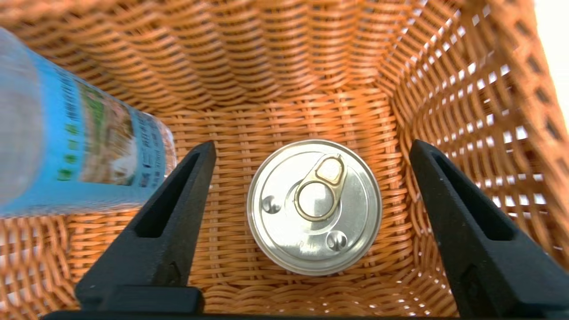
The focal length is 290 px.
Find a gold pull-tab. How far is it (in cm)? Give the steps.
Location: (314, 207)
Edges: (304, 218), (341, 156)
Size in the image = sqrt((341 - 304)^2 + (218 - 156)^2) = 72 px
Actual size ≈ 3.6 cm
Distance from the camera = focal length * actual size / size in the image = 290 * 3.6 / 72 = 14.5 cm
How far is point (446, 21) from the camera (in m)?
0.140
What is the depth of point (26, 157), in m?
0.091
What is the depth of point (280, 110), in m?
0.197
